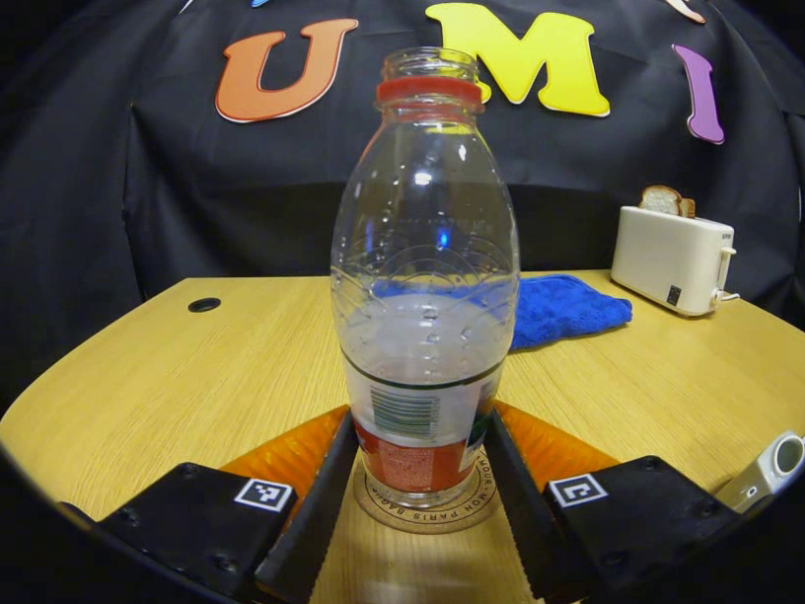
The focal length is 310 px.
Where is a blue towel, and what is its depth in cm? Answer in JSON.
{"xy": [567, 310], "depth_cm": 33.1}
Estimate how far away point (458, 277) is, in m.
0.08
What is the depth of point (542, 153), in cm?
46.6
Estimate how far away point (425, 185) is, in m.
0.08
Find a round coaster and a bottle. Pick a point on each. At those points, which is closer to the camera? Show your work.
Round coaster: pixel (458, 514), depth: about 12.4 cm
Bottle: pixel (427, 270), depth: about 8.0 cm
Comparison: 8.0 < 12.4
Answer: bottle
